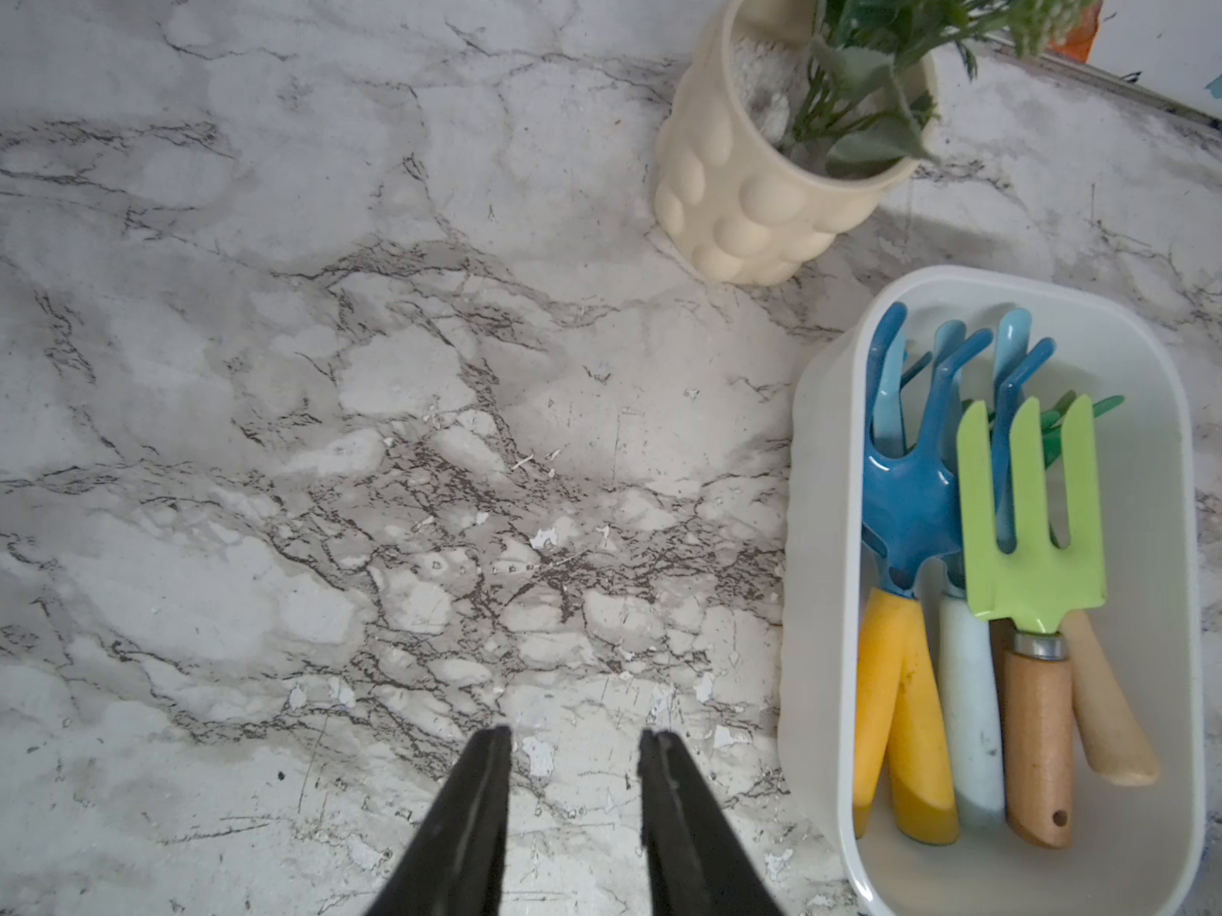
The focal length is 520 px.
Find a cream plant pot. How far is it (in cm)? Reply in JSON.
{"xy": [748, 215], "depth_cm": 21.0}
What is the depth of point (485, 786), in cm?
7.9
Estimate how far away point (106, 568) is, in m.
0.21
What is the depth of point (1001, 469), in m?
0.22
